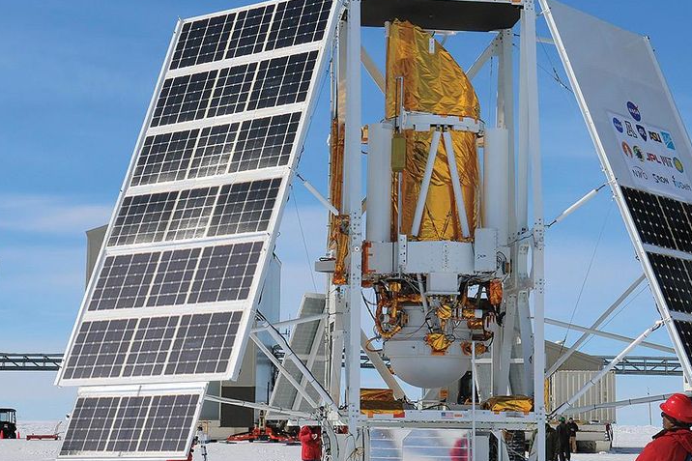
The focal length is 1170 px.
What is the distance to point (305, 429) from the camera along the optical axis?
26.9 m

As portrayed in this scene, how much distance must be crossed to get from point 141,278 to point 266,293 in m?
46.3

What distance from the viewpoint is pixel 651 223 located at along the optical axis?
1527 centimetres

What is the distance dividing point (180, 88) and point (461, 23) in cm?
421

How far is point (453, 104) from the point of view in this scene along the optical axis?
16002 mm

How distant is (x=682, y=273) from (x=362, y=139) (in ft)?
15.3

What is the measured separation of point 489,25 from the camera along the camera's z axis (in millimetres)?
17078

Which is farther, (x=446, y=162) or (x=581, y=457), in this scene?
(x=581, y=457)

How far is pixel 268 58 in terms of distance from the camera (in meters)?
16.2

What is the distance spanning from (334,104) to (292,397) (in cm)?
1009

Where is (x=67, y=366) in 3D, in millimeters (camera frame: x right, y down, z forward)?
(-3511, 1715, 14975)

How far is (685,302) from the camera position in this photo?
1484 centimetres

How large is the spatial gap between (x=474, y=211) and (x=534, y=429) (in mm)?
3021

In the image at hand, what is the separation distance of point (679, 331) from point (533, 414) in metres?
2.11

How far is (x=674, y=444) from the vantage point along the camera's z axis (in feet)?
29.0

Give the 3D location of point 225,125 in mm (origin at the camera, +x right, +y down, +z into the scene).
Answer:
(-1642, -1439, 16075)

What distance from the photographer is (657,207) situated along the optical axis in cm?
1567

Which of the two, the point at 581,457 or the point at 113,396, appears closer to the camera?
the point at 113,396

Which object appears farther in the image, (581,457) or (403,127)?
(581,457)

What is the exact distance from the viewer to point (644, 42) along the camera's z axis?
57.6ft

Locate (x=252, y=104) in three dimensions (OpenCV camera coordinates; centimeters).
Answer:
(-126, -169, 1584)
